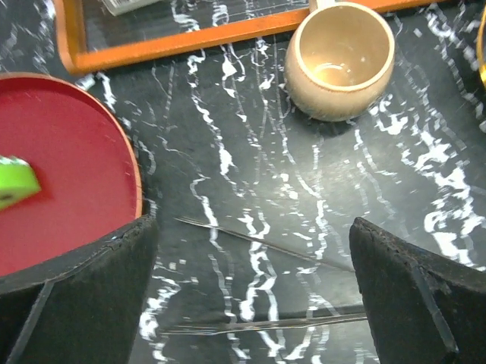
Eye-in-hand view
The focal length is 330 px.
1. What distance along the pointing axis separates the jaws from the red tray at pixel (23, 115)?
About 22.7 cm.
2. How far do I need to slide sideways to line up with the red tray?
Left 27.5 cm.
